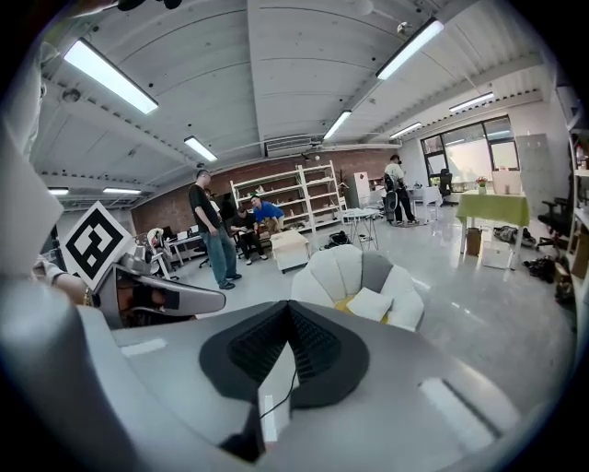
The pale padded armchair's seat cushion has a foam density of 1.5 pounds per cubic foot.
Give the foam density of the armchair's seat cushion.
1.5 pounds per cubic foot
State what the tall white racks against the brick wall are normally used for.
Storing and displaying items
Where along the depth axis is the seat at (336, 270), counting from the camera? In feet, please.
about 3.2 ft
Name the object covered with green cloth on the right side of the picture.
A table
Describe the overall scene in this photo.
This is a wide fisheye view of a bright indoor workspace with a shiny grey floor and long ceiling lights. Several people are standing or sitting in the background near shelves and desks. A pale, shell-shaped armchair sits in the middle, and black gripper parts are visible in the foreground.
